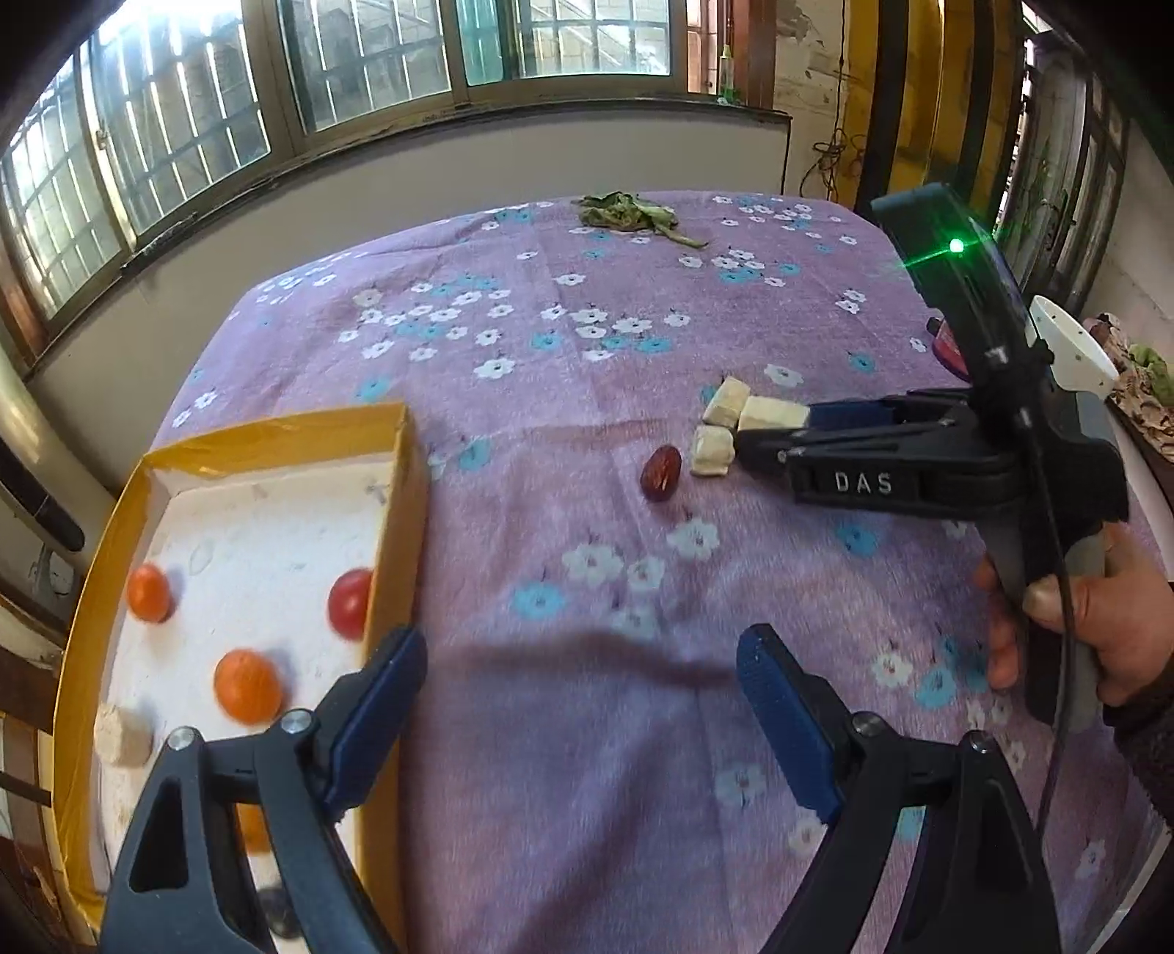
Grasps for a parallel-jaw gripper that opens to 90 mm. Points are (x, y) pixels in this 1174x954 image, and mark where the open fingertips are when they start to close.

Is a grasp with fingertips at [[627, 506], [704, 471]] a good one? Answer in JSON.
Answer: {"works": false, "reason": "blocked"}

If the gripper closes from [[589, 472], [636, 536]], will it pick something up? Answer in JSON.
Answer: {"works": false, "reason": "misses"}

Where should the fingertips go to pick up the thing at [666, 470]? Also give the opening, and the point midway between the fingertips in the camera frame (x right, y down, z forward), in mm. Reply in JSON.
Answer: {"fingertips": [[640, 451], [688, 510]], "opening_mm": 42, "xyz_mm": [40, -12, 214]}

